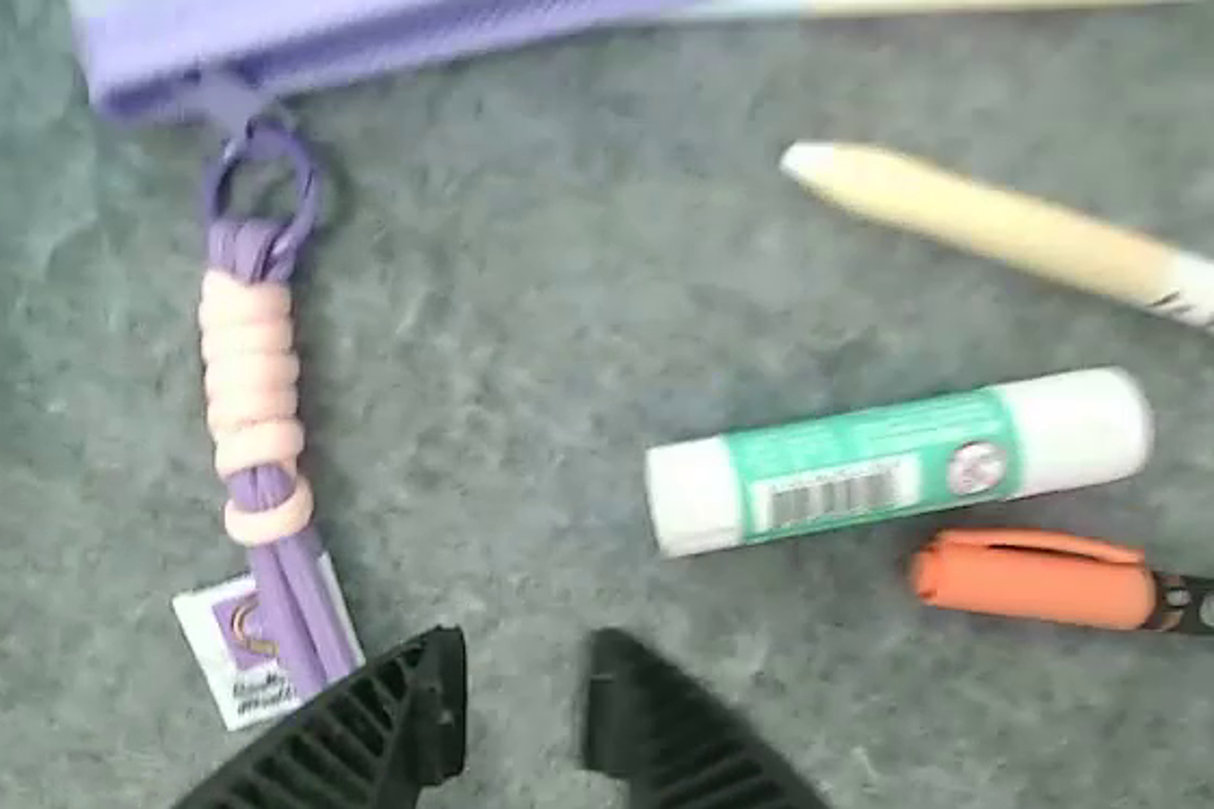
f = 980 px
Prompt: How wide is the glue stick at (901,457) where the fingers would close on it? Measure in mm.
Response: 19 mm.

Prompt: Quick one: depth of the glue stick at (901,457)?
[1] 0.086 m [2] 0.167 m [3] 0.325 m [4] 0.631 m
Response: 2

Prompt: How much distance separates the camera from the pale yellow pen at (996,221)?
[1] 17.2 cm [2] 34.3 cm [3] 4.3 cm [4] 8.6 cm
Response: 1

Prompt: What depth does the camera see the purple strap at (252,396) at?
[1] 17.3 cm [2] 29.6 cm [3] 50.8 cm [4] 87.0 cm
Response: 1

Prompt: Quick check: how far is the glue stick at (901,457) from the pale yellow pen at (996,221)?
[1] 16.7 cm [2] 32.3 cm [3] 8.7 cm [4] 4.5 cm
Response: 4

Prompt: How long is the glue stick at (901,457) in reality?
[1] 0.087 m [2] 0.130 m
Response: 1

